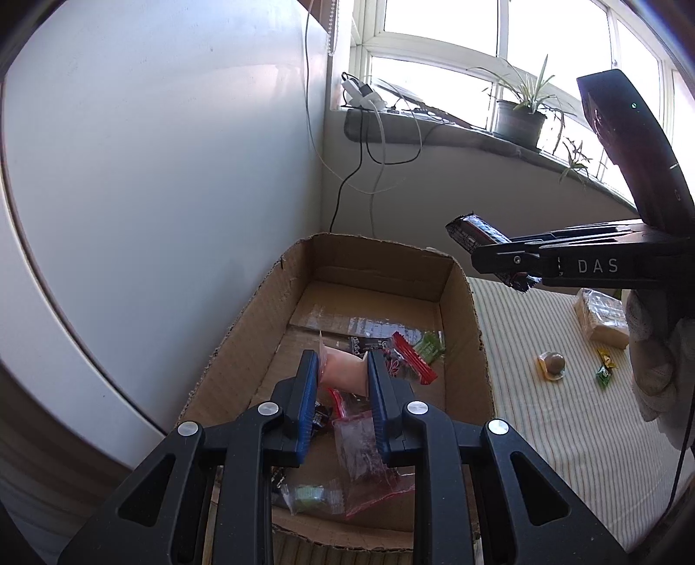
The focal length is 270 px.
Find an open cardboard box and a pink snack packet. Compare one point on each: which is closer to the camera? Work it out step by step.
Open cardboard box: at (460, 313), depth: about 22.6 cm
Pink snack packet: at (343, 373), depth: about 11.8 cm
Compare the depths: 11.8 < 22.6
Answer: pink snack packet
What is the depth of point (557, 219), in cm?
55.4
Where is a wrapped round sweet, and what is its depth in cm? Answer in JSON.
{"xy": [553, 363], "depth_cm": 21.5}
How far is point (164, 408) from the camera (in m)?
0.155
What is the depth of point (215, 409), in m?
0.143
